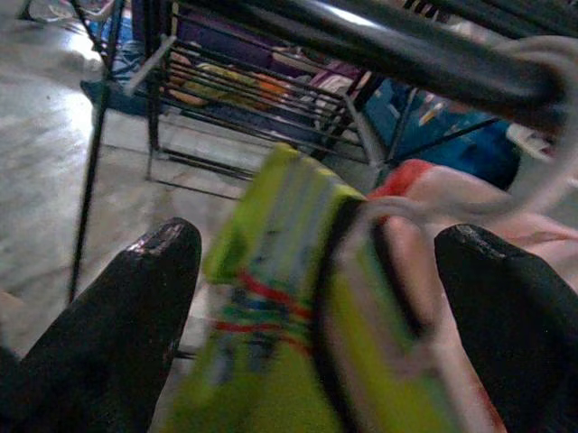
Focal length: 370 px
Estimate the camera's range to point [174, 39].
[1] 1.149 m
[2] 0.571 m
[3] 0.810 m
[3]
Is point [13, 282] more in the foreground than point [158, 308]?
[1] Yes
[2] No
[2]
If you measured straight from point [48, 198] to point [112, 262] with a ruler, what would you get?
[1] 2.626 m
[2] 0.271 m
[3] 1.232 m
[4] 0.578 m
[3]
Give me the range from the camera to point [493, 345].
[1] 0.077 m
[2] 0.047 m
[1]
